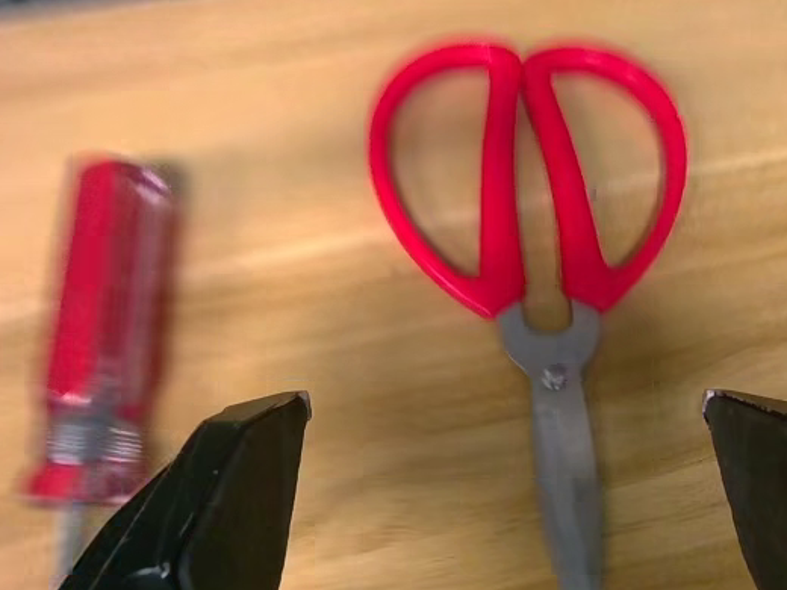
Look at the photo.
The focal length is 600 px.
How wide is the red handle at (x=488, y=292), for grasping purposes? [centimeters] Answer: roughly 4.0 cm
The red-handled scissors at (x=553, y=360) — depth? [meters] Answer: roughly 0.155 m
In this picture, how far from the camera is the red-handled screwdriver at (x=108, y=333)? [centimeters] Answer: roughly 14.9 cm
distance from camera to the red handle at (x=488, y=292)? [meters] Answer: roughly 0.160 m
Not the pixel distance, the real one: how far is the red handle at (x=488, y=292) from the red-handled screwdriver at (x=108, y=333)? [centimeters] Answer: roughly 9.7 cm
